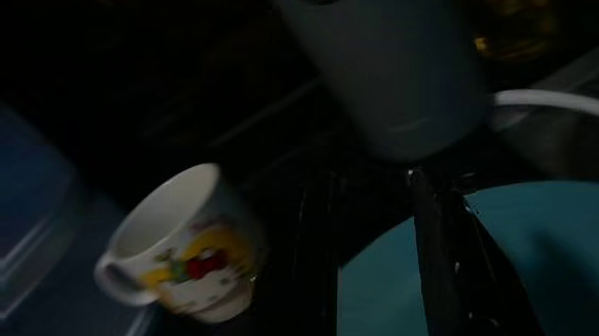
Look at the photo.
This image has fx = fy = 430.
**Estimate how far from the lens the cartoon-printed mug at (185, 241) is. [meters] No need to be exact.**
0.26

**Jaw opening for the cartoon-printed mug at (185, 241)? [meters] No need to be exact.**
0.11

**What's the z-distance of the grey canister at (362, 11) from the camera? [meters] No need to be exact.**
0.26

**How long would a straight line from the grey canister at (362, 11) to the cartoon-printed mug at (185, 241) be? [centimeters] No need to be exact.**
18

